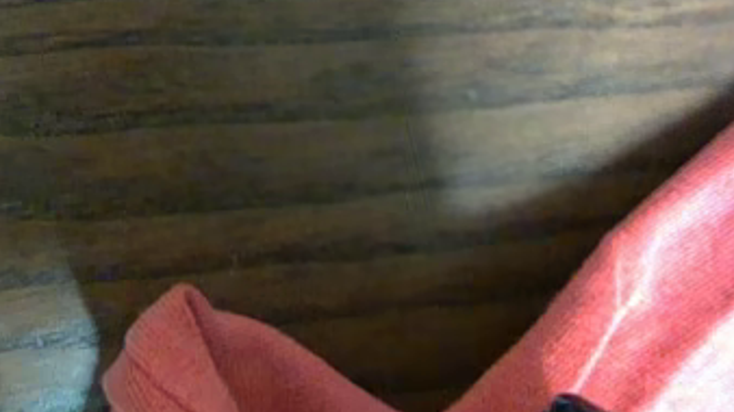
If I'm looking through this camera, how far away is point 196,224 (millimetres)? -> 102 millimeters
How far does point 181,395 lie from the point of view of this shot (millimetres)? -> 96 millimeters
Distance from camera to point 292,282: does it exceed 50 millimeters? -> yes
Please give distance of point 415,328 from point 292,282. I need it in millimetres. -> 23 millimeters
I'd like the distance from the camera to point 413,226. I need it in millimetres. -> 114 millimeters
